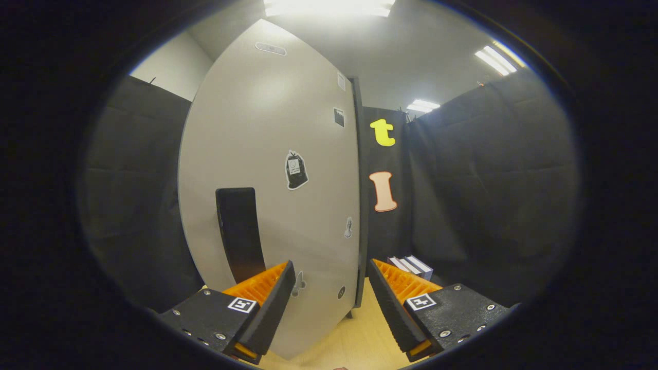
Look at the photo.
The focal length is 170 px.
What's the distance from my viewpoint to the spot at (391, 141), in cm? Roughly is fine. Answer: 121cm.
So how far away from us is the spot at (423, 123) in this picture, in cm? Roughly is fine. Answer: 104cm.
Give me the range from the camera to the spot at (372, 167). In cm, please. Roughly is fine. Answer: 118cm.
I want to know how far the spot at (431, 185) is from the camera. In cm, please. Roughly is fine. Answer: 100cm.
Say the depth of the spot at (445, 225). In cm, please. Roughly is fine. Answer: 87cm.
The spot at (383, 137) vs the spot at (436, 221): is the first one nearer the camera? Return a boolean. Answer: False
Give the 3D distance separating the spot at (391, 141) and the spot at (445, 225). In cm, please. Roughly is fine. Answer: 82cm.
